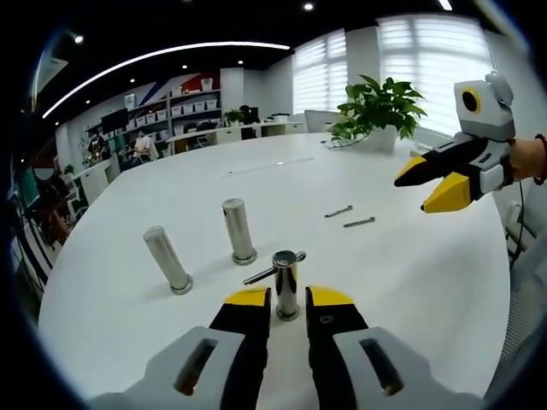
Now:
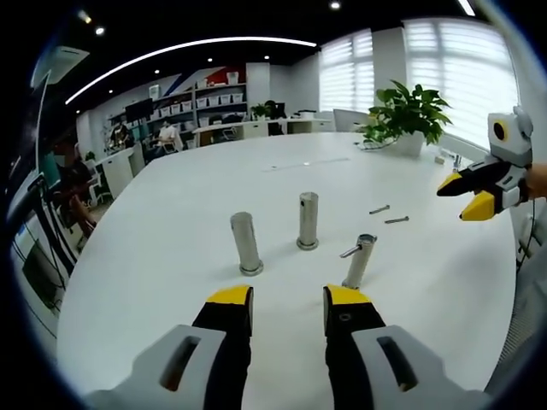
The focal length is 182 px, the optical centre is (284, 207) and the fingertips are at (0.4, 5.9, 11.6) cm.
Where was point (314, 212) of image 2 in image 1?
[243, 221]
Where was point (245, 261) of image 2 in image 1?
[173, 281]
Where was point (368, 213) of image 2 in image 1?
[324, 217]
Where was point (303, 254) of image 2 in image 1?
[239, 268]
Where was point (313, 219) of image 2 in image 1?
[243, 230]
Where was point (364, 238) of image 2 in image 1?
[280, 259]
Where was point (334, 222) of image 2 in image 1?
[286, 228]
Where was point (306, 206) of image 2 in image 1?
[230, 215]
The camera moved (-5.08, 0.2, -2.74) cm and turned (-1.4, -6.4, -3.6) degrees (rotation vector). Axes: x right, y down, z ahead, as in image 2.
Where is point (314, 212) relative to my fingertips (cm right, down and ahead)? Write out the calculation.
Same point in image 1: (243, 221)
Lens distortion: small
With the camera's turn undone = (243, 221) rotated by (1.4, 6.4, 3.6) degrees = (263, 214)
Disparity in x = 263 - 314 = -51 px
Pixels from centre = 263 - 284 = -21 px
Depth = (focal length * move right - pixels from centre * move ahead) / disparity = (182 * (-5.08) - (-21) * (-2.74)) / (-51) = (-924.56 - 57.54) / (-51) = -982.1 / (-51) = 19.3 cm
Right of the camera = (x - centre x) * depth / focal length = (314 - 284) * 19.3 / 182 = 3.2 cm
Down from the camera = (y - centre y) * depth / focal length = (212 - 207) * 19.3 / 182 = 0.5 cm
From the fingertips = (right, down, depth) - fingertips = (3.2, 0.5, 19.3) - (0.4, 5.9, 11.6) = (2.8, -5.4, 7.7) cm
Would closing now pinch that exact spot? no
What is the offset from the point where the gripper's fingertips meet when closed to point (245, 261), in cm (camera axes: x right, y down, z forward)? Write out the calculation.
Same point in image 1: (173, 281)
Lens distortion: too large to triangulate
Depth by eye ~ 16.9 cm
Right of the camera ~ -3.8 cm
Down from the camera ~ 5.3 cm
From the fingertips = (right, down, depth) - fingertips = (-3.8, 5.3, 16.9) - (0.4, 5.9, 11.6) = (-4.2, -0.6, 5.3) cm
Would closing now pinch that exact spot? no
